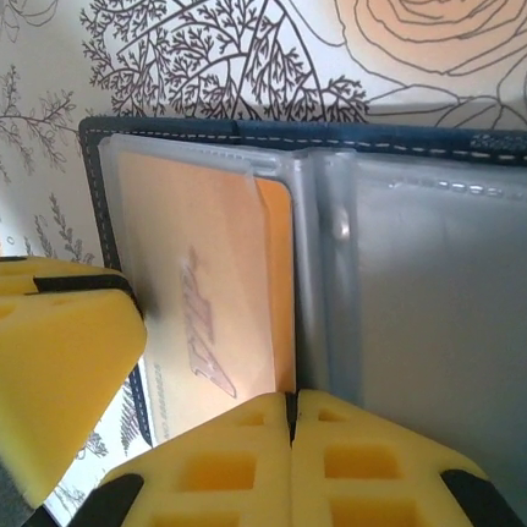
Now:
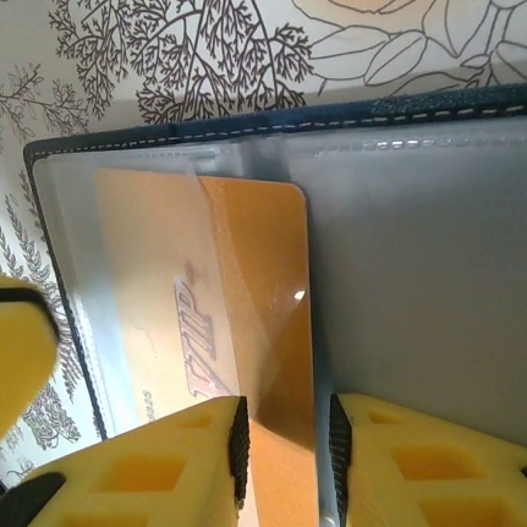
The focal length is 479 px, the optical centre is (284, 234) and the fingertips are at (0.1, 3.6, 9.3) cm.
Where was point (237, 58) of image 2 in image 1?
[286, 106]
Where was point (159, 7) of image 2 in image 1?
[201, 47]
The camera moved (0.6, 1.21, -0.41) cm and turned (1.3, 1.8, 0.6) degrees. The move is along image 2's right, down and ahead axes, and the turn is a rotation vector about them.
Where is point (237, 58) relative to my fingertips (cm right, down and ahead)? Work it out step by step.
In image 1: (286, 106)
Lens distortion: small
With the camera's turn undone = (286, 106) rotated by (-1.3, -1.8, -0.6) degrees = (270, 118)
Parallax in y = 118 − 58 = 60 px
Pixels from centre = 118 − 234 = -116 px
Depth = (focal length × move down − pixels from centre × move ahead) ÷ parallax = (479 × 1.21 − (-116) × (-0.41)) ÷ 60 = (579.59 − 47.56) ÷ 60 = 532.03 ÷ 60 = 8.9 cm
Right of the camera = (x − centre x) × depth ÷ focal length = (237 − 284) × 8.9 ÷ 479 = -0.9 cm
Down from the camera = (y − centre y) × depth ÷ focal length = (58 − 234) × 8.9 ÷ 479 = -3.3 cm
From the fingertips = (right, down, depth) − fingertips = (-0.9, -3.3, 8.9) − (0.1, 3.6, 9.3) = (-1.0, -6.9, -0.4) cm
Between the fingers? no
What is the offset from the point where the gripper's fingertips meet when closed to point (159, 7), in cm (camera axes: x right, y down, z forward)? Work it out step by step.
In image 1: (201, 47)
Lens distortion: small
With the camera's turn undone = (201, 47) rotated by (-1.3, -1.8, -0.6) degrees = (184, 59)
Parallax in y = 59 − 7 = 52 px
Pixels from centre = 59 − 234 = -175 px
Depth = (focal length × move down − pixels from centre × move ahead) ÷ parallax = (479 × 1.21 − (-175) × (-0.41)) ÷ 52 = (579.59 − 71.75) ÷ 52 = 507.84 ÷ 52 = 9.8 cm
Right of the camera = (x − centre x) × depth ÷ focal length = (159 − 284) × 9.8 ÷ 479 = -2.6 cm
Down from the camera = (y − centre y) × depth ÷ focal length = (7 − 234) × 9.8 ÷ 479 = -4.6 cm
From the fingertips = (right, down, depth) − fingertips = (-2.6, -4.6, 9.8) − (0.1, 3.6, 9.3) = (-2.7, -8.2, 0.5) cm
Between the fingers? no
